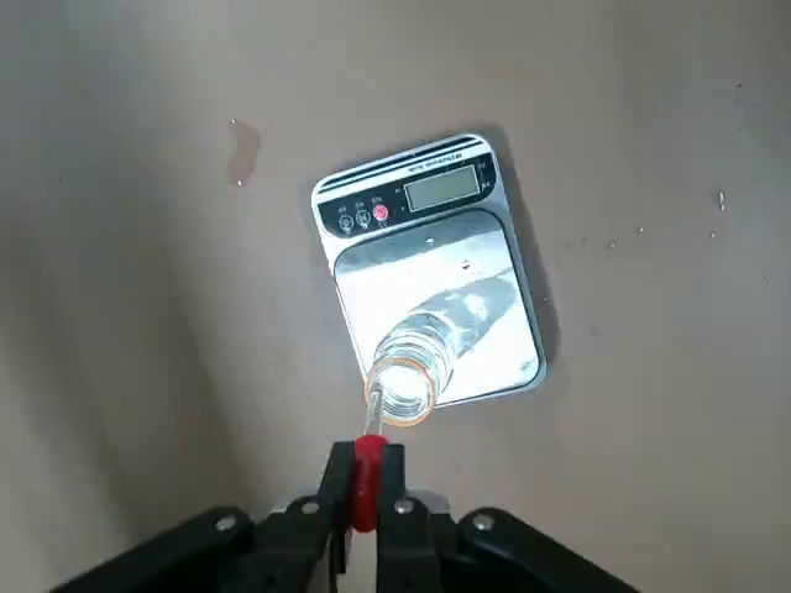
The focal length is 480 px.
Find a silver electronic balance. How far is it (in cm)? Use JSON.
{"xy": [427, 189], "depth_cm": 36.3}
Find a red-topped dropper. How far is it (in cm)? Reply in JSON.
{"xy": [367, 470], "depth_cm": 13.9}
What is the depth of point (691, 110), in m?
0.34
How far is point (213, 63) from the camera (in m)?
0.39
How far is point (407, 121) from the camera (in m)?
0.37
